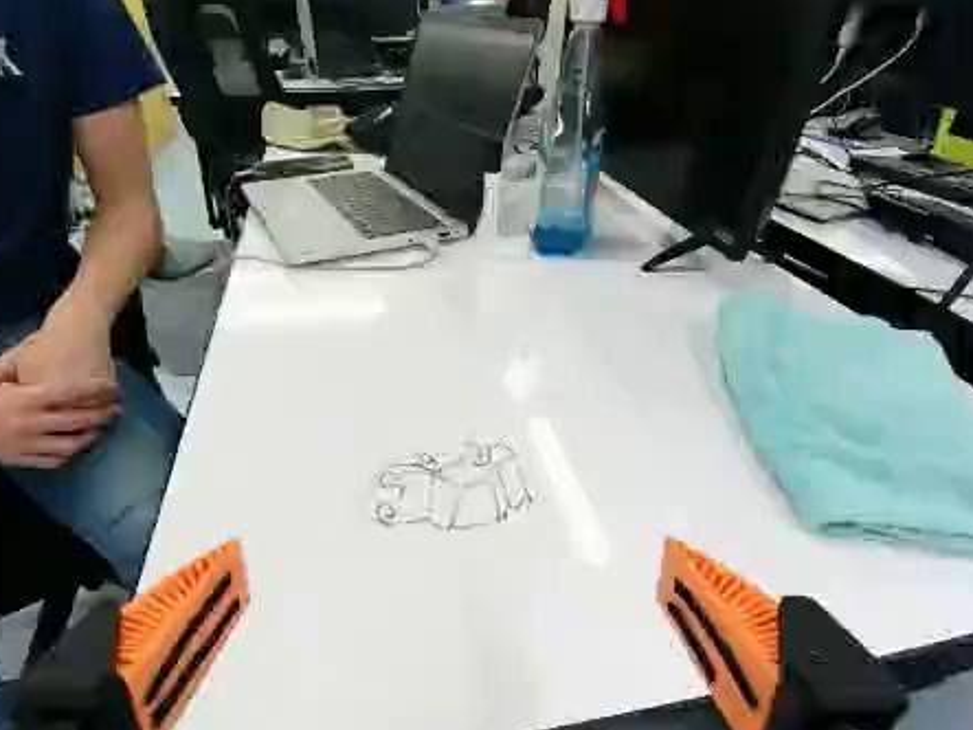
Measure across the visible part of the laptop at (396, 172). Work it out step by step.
Actual size ~ 35.0 cm
Edges: (299, 265), (536, 40)
Apparent size = sqrt((536 - 299)**2 + (265 - 40)**2) = 327 px
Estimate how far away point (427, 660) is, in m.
0.234
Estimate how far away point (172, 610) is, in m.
0.137
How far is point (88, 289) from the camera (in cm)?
51.6
